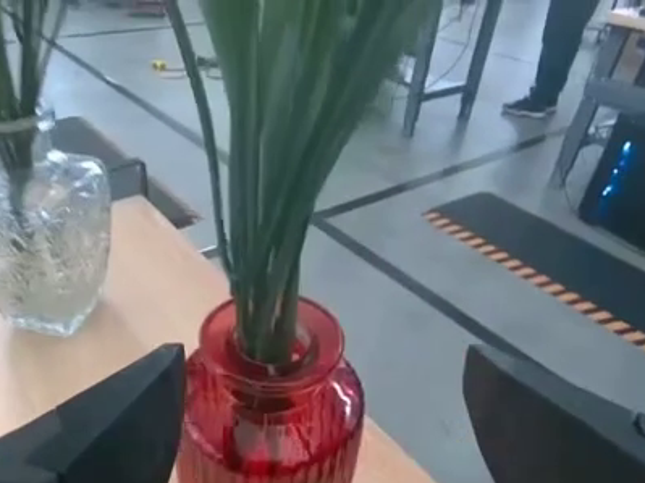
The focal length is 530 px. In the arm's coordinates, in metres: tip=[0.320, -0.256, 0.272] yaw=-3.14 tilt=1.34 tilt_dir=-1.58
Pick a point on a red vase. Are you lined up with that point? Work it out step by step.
Red vase: pixel (267, 445)
Spot straight below the gripper: (311, 470)
Error right in the image ≈ -0.011 m
Error up in the image ≈ 0.003 m
Image right, in the arm's axes = (cos(yaw), sin(yaw)) = (cos(-3.14), sin(-3.14)) = (-1.000, -0.002)
Image up, in the arm's axes = (-sin(yaw), cos(yaw)) = (0.002, -1.000)
Move = error right × image right + error up × image up = -0.011 × (-1.000, -0.002) + 0.003 × (0.002, -1.000) = (0.011, -0.003) m
New position = tip + move = (0.320, -0.256) + (0.011, -0.003) = (0.331, -0.259) m
Length of the move = √(0.011² + (-0.003)²) = 0.011 m
Lined up (within 0.02 m)? 0.011 < 0.02, so yes
